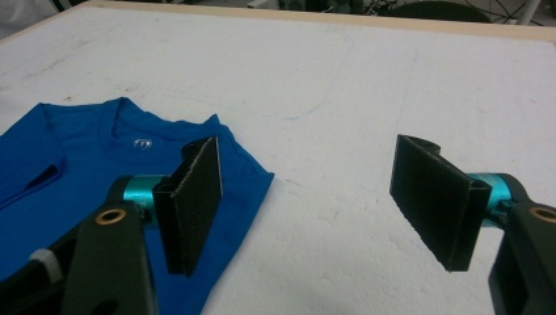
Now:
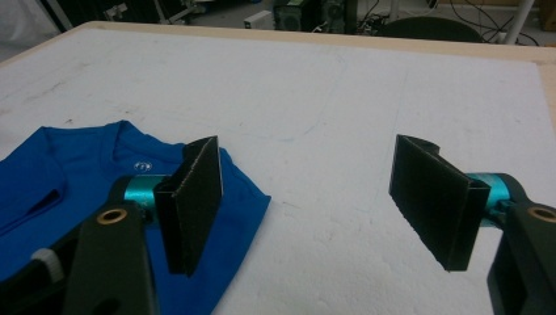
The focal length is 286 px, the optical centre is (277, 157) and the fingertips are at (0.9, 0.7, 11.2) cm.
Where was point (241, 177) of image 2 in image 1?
[244, 154]
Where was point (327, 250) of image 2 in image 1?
[331, 228]
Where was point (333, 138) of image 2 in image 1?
[339, 117]
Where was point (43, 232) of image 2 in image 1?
[42, 208]
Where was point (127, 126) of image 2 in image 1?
[127, 104]
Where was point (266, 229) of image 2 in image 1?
[269, 206]
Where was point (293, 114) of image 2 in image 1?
[297, 93]
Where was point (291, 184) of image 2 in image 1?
[295, 162]
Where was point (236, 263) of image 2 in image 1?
[238, 240]
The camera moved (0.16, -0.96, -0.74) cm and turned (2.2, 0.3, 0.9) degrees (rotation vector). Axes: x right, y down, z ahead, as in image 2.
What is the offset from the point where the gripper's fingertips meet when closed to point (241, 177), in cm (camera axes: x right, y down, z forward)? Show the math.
Match in image 1: (244, 154)
Lens distortion: small
Without the rotation = (244, 154) rotated by (-2.2, -0.3, -0.9) degrees = (243, 166)
Disparity in y = 166 - 177 = -11 px
Pixels from centre = 166 - 157 = 9 px
Depth = (focal length × move down - pixels from centre × move ahead) / disparity = (286 × (-0.96) - 9 × (-0.74)) / (-11) = (-274.56 - (-6.66)) / (-11) = -267.9 / (-11) = 24.4 cm
Right of the camera = (x - centre x) × depth / focal length = (241 - 277) × 24.4 / 286 = -3.1 cm
Down from the camera = (y - centre y) × depth / focal length = (177 - 157) × 24.4 / 286 = 1.7 cm
Offset = (right, down, depth) - fingertips = (-3.1, 1.7, 24.4) - (0.9, 0.7, 11.2) = (-4.0, 1.0, 13.2) cm
Would the fingertips close on that exact spot? no
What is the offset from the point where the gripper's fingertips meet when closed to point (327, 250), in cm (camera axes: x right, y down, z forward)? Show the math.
Match in image 1: (331, 228)
Lens distortion: small
Without the rotation = (331, 228) rotated by (-2.2, -0.3, -0.9) degrees = (331, 239)
Disparity in y = 239 - 250 = -11 px
Pixels from centre = 239 - 157 = 82 px
Depth = (focal length × move down - pixels from centre × move ahead) / disparity = (286 × (-0.96) - 82 × (-0.74)) / (-11) = (-274.56 - (-60.68)) / (-11) = -213.88 / (-11) = 19.4 cm
Right of the camera = (x - centre x) × depth / focal length = (327 - 277) × 19.4 / 286 = 3.4 cm
Down from the camera = (y - centre y) × depth / focal length = (250 - 157) × 19.4 / 286 = 6.3 cm
Offset = (right, down, depth) - fingertips = (3.4, 6.3, 19.4) - (0.9, 0.7, 11.2) = (2.5, 5.6, 8.2) cm
Would the fingertips close on that exact spot? no
